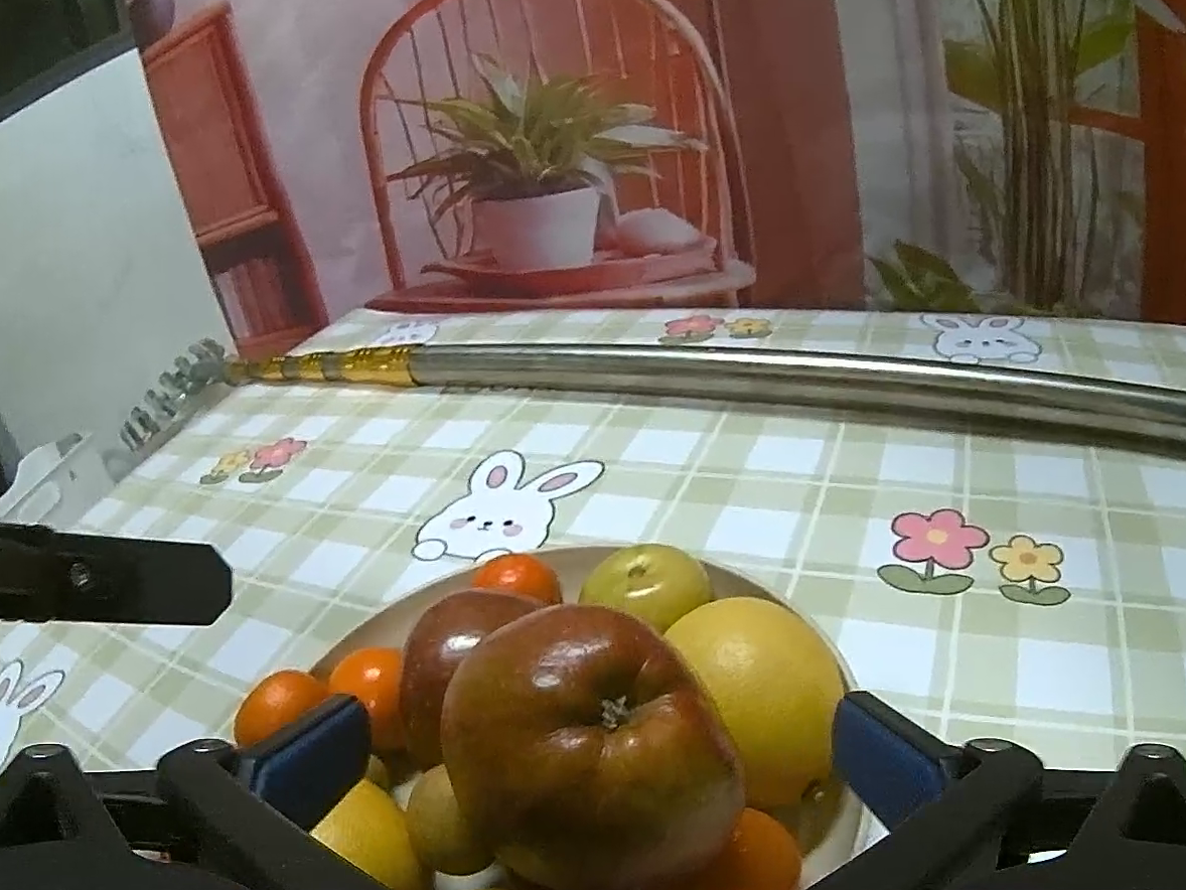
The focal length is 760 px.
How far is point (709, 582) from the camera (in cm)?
24.0
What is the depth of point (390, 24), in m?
0.63
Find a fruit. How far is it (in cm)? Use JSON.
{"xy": [593, 767], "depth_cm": 11.1}
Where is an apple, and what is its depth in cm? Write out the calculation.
Pixel: (447, 630)
Edges: (404, 728), (493, 590)
Apparent span = sqrt((493 - 404)^2 + (728 - 590)^2) = 164 px
Real span: about 4.8 cm
Depth = focal length * real span / apparent span = 760 * 4.8 / 164 = 22.2 cm
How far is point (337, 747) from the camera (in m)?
0.11
